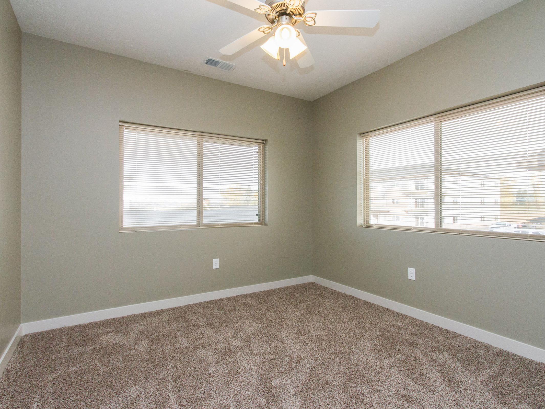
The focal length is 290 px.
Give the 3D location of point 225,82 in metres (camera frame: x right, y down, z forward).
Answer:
(-0.56, -1.45, 3.44)

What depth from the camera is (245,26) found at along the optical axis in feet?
7.81

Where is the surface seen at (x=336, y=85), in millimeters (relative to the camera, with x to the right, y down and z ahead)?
(794, -1471, 3570)

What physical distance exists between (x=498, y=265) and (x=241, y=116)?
9.69ft

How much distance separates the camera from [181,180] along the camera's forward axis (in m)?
3.22

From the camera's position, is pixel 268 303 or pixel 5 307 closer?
pixel 5 307

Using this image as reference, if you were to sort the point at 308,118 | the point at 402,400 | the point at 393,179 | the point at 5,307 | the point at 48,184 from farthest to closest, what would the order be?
the point at 308,118 → the point at 393,179 → the point at 48,184 → the point at 5,307 → the point at 402,400

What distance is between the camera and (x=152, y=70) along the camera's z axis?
2985mm

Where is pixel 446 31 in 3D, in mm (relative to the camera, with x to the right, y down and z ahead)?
(1469, -1467, 2445)

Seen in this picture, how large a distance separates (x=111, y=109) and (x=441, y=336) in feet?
11.8

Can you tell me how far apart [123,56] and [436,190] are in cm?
332

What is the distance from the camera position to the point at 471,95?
2.39 m

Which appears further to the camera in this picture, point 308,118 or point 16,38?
point 308,118

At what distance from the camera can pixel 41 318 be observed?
2482mm

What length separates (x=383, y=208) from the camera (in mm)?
3251

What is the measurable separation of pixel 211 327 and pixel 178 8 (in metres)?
2.59

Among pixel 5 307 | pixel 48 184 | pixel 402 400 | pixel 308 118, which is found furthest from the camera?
pixel 308 118

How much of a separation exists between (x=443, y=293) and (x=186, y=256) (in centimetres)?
256

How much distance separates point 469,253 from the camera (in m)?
2.41

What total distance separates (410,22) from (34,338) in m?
3.97

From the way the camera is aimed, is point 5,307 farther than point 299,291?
No

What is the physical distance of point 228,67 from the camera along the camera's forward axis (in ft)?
10.00

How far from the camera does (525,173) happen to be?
2.19m
